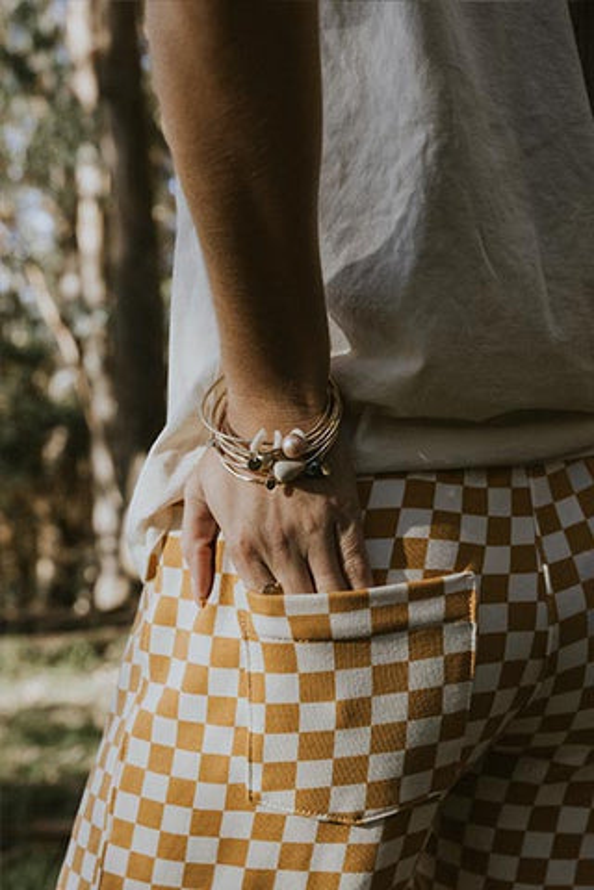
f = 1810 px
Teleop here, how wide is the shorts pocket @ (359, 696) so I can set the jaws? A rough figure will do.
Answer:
~0.15 m
